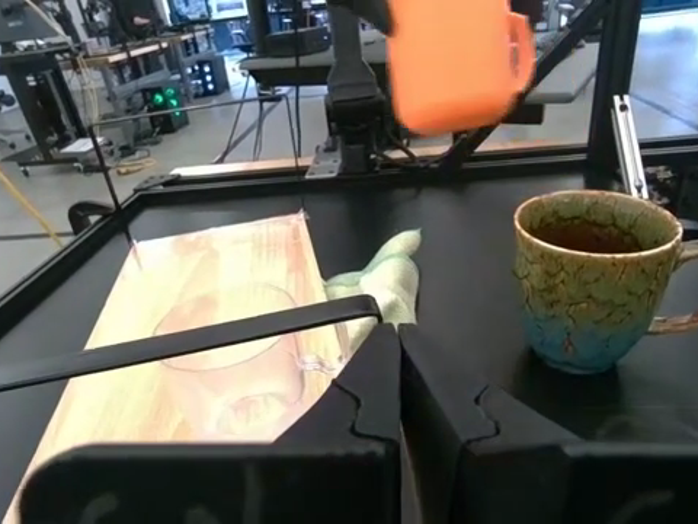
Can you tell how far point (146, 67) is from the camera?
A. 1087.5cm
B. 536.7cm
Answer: B
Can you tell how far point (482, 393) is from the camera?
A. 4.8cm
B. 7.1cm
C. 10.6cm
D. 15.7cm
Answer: B
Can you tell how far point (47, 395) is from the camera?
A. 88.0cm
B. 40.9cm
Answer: B
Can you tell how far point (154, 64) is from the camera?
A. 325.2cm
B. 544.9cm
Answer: B
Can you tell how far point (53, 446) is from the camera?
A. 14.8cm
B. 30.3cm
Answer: B
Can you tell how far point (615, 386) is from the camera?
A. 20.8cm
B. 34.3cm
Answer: B
